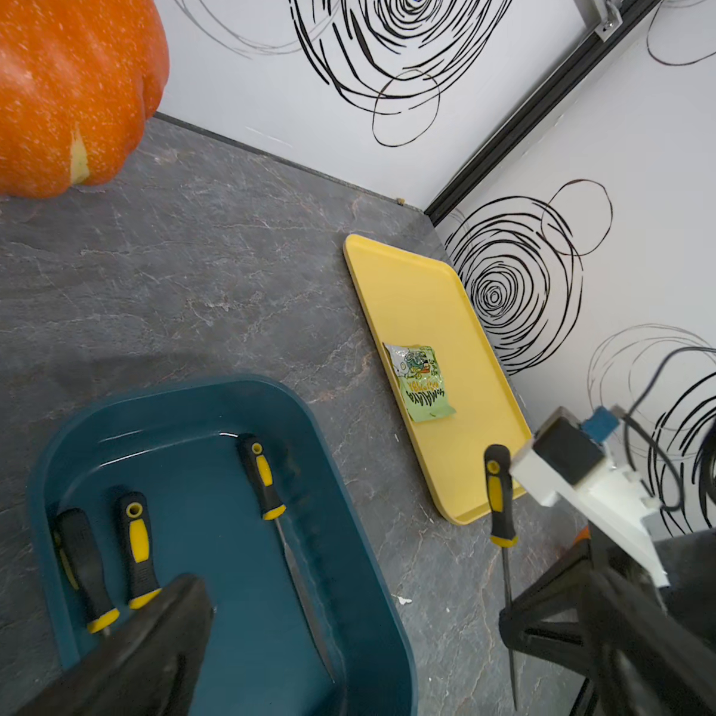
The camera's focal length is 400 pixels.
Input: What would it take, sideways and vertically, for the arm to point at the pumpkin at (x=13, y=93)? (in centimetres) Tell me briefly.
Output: 20.9 centimeters to the left and 11.3 centimeters up, roughly.
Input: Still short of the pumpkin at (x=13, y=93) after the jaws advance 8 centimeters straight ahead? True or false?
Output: True.
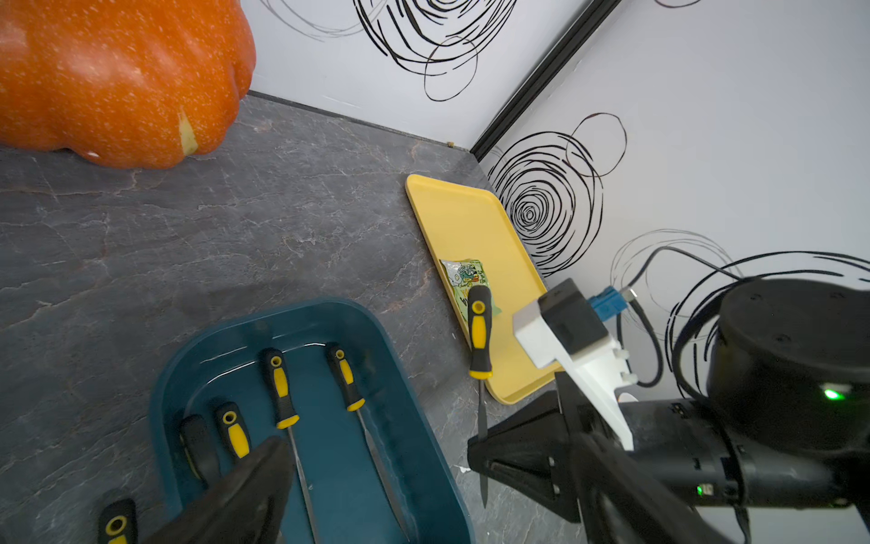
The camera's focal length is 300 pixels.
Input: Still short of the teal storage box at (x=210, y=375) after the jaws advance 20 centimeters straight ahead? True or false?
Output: False.
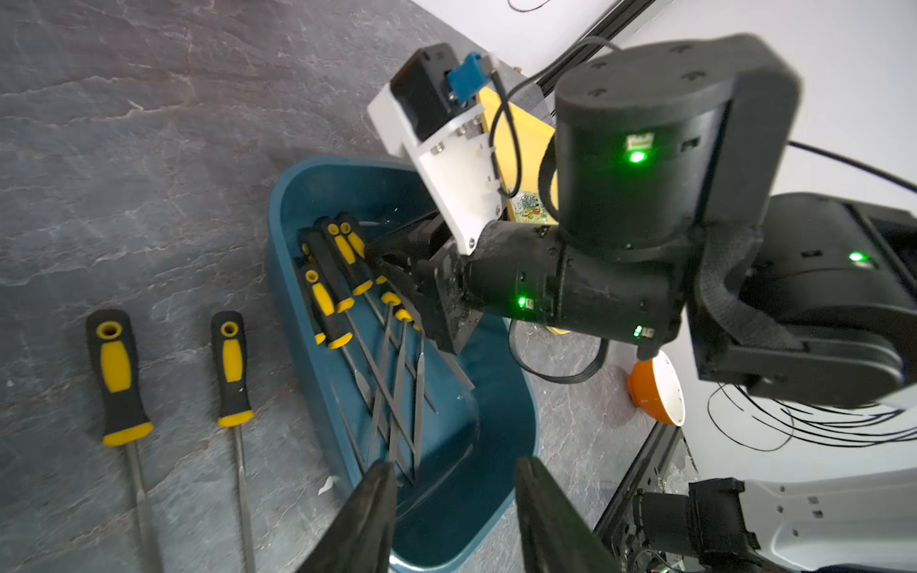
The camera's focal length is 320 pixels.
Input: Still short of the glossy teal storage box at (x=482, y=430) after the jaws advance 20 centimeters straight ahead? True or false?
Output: False.
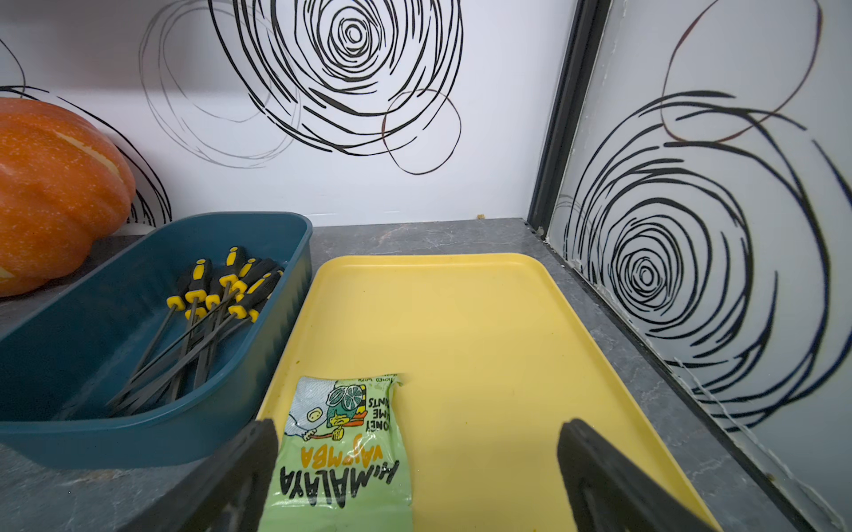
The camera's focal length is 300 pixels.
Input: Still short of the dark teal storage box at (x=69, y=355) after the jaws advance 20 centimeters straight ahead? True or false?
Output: False.
